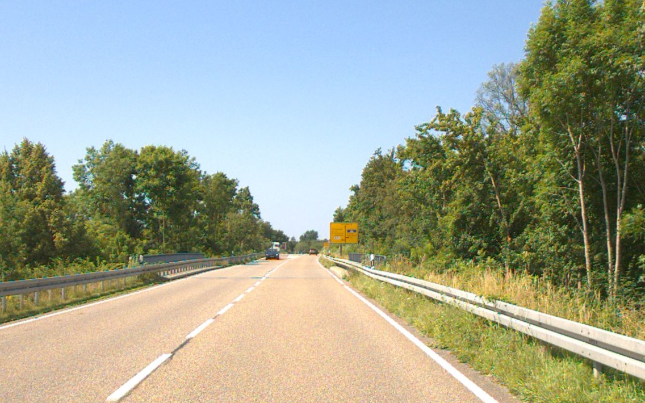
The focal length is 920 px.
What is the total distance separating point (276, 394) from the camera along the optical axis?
31.2 feet

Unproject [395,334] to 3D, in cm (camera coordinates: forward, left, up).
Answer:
(1583, -127, -221)

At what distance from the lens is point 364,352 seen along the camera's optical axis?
13.2m

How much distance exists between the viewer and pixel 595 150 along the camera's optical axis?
29385 mm

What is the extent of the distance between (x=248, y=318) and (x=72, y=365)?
771 cm

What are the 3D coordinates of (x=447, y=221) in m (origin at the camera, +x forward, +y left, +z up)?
(40.13, -5.48, -0.83)

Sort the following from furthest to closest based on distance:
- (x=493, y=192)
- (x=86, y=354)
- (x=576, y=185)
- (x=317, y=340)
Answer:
(x=493, y=192) > (x=576, y=185) > (x=317, y=340) > (x=86, y=354)

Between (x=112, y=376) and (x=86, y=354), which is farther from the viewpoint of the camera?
(x=86, y=354)

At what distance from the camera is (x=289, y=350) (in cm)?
1358

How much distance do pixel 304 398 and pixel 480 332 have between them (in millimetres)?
3961

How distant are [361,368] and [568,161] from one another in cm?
1486

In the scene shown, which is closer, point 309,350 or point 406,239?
point 309,350

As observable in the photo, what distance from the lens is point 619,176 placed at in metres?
23.5

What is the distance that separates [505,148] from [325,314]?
11.8m

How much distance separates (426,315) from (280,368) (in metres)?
5.73

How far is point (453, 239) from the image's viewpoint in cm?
4024

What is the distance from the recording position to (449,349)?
44.5 ft

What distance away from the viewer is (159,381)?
10305mm

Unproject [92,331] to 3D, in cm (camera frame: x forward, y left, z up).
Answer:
(1652, 417, -224)

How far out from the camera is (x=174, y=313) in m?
21.3

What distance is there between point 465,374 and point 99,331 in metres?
8.04

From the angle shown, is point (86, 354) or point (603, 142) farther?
point (603, 142)

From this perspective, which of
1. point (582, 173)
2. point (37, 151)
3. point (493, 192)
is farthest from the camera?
point (37, 151)
